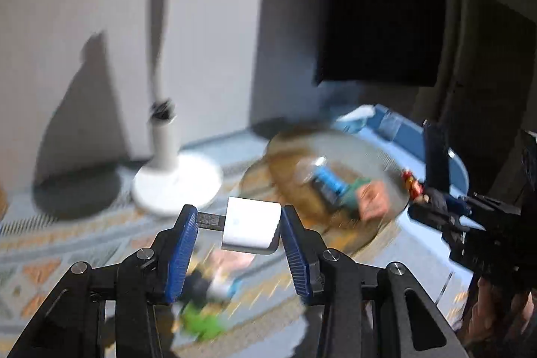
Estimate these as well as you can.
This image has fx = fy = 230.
What's the distance from my viewpoint to the patterned mat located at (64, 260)? Depth: 0.237 meters.
What's the distance from my viewpoint to the white charger? Depth: 0.107 meters.
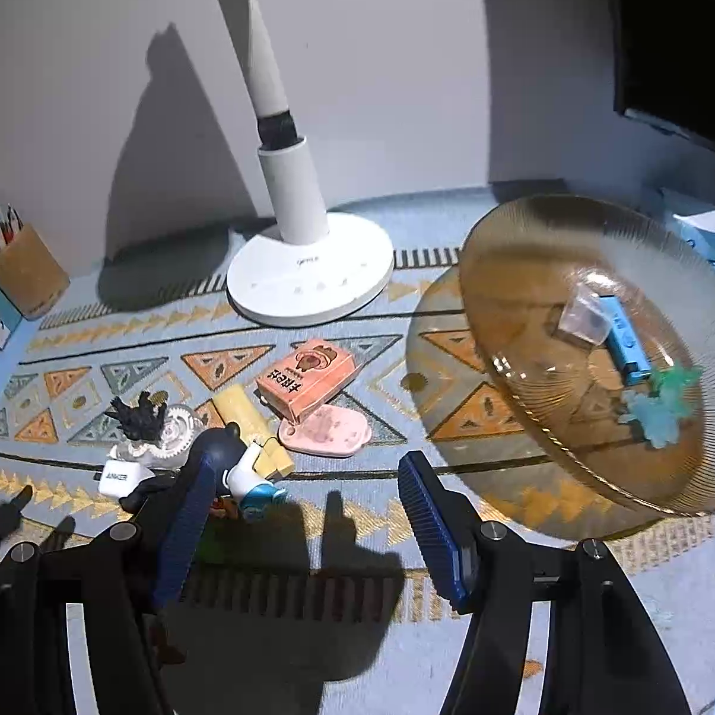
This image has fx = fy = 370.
What's the distance from my viewpoint to the white desk lamp? Depth: 0.319 meters.
What's the distance from my viewpoint to the dark round-headed toy? Depth: 0.202 meters.
